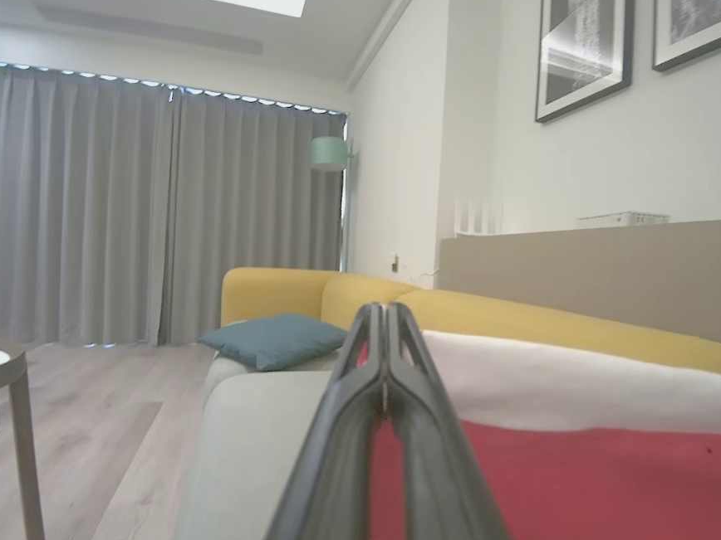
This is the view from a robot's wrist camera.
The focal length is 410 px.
What's the distance between point [619, 343] and point [237, 298] (centimeters)? Tell me briefly. About 236 cm apart.
what is distance of point [619, 343] to the camera
Answer in centimeters. Tell me briefly. The depth is 63 cm.
Depth reading at point [71, 162] (centimeters)? Tell me briefly. About 313 cm.
